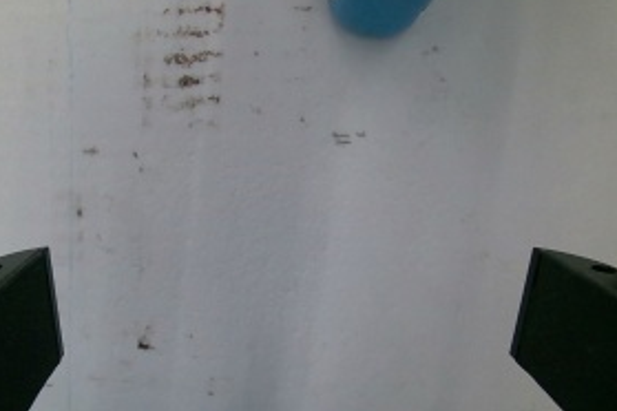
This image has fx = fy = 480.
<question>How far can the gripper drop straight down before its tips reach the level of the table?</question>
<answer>The drop is 12.8 cm.</answer>
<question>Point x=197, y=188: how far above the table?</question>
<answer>Its height is 0.0 cm.</answer>
